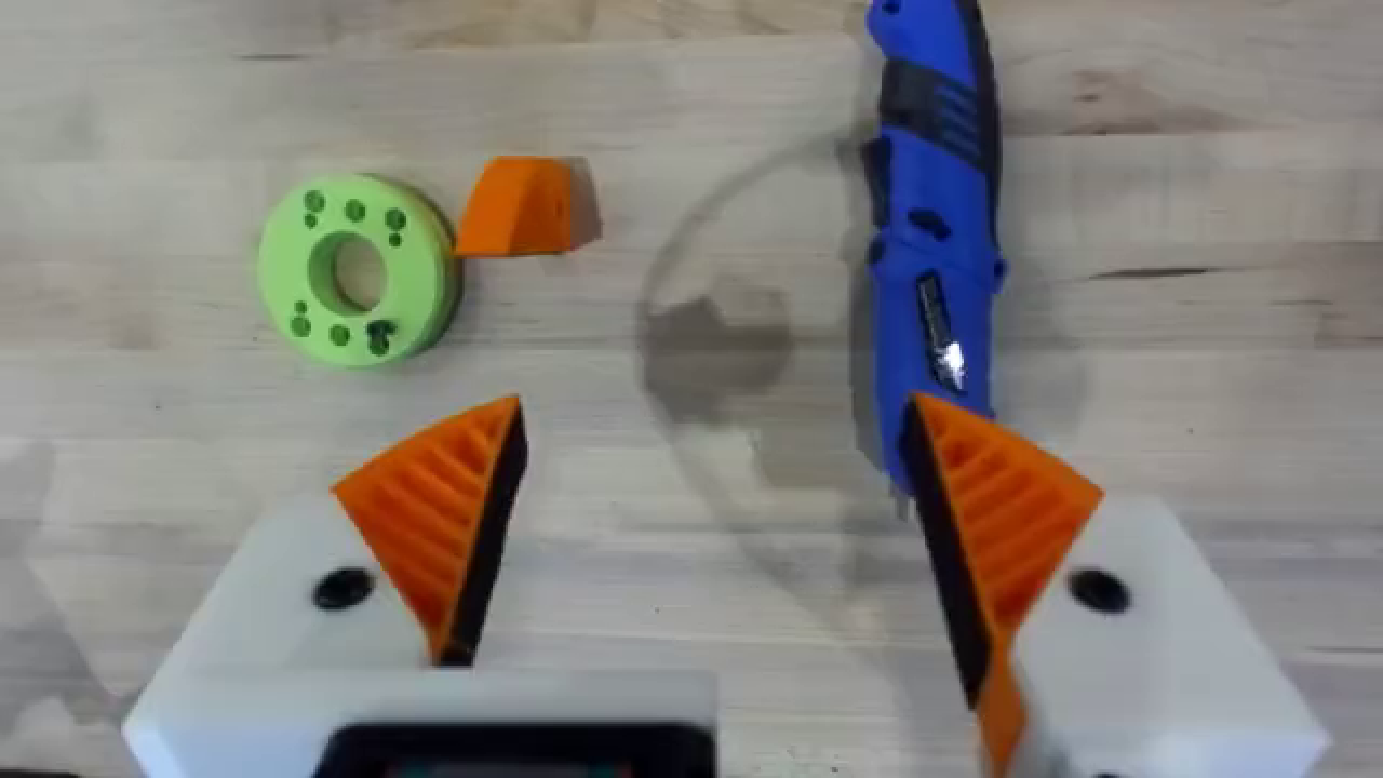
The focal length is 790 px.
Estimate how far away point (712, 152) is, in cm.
35.2
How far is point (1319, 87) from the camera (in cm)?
32.3
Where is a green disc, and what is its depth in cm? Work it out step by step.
Location: (338, 208)
Edge pixels: (329, 178), (382, 361)
Size in pixels = sqrt((382 - 329)^2 + (361 - 178)^2) = 191 px
Actual size: about 8.4 cm
Depth = focal length * actual size / size in pixels = 790 * 8.4 / 191 = 34.7 cm
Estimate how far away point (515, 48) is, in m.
0.353
